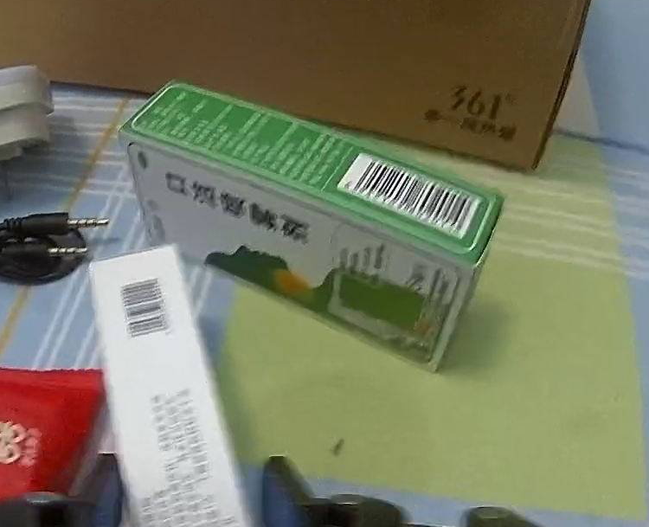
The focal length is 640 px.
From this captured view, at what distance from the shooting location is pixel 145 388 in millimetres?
137

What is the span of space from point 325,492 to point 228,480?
6.2 cm

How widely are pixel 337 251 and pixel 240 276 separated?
0.048 metres

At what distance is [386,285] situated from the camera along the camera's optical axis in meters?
0.187

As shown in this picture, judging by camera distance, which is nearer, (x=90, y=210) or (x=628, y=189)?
(x=90, y=210)

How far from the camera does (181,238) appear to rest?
0.724 ft

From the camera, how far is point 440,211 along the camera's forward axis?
6.86 inches

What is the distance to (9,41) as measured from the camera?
27.0cm

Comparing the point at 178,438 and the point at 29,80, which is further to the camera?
the point at 29,80

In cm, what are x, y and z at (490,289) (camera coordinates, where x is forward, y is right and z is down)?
(22.9, 6.0, 0.9)

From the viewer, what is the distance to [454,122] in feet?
0.833

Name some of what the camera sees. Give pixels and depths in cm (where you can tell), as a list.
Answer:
- red packet (20, 437)
- long white box (165, 392): 13.7 cm

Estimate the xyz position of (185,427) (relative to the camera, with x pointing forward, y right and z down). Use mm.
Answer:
(132, -29, 35)

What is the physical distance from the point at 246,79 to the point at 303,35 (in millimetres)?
36

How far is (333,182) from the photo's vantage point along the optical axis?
179 millimetres

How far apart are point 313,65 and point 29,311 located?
14.3 cm

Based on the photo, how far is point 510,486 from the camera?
18.4 cm

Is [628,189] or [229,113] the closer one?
[229,113]
